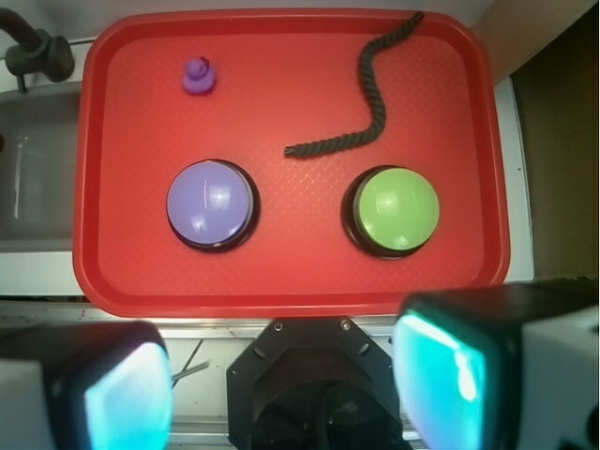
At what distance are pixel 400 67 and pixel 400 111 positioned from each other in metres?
0.05

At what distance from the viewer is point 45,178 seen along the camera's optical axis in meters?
0.30

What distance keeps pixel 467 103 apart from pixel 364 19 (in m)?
0.14

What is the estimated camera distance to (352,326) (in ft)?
0.88

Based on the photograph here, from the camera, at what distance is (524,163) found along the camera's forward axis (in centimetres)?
30.6

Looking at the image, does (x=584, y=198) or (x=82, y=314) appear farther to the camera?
(x=82, y=314)

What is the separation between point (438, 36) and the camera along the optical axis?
308 millimetres

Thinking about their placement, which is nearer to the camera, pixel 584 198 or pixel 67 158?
pixel 584 198

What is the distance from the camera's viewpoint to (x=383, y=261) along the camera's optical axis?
0.29 meters

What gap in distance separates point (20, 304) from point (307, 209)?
0.31 meters

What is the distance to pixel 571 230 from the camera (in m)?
0.26

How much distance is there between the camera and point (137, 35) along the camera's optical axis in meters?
0.30

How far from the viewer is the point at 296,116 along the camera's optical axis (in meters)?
0.30

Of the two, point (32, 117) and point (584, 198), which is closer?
point (584, 198)

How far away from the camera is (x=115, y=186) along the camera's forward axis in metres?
0.29

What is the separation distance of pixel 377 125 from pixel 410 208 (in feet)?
0.30

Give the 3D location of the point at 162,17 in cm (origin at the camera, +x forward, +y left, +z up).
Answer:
(29.3, 12.2, 21.1)

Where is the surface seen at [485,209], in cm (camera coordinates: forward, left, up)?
(29.1, -19.4, 1.9)

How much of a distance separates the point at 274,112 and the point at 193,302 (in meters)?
0.20

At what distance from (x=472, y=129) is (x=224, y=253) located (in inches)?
10.82

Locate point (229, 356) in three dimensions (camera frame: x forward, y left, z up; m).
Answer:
(0.289, 0.053, -0.120)
